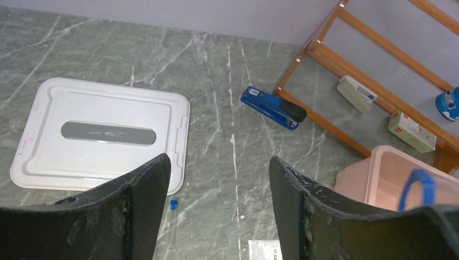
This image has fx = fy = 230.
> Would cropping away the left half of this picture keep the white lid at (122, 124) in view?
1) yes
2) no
2)
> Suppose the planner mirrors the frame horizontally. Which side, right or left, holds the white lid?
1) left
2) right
2)
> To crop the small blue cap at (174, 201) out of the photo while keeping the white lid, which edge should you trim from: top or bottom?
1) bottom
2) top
1)
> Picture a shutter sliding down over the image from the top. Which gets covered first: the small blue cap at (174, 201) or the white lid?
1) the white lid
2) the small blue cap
1)
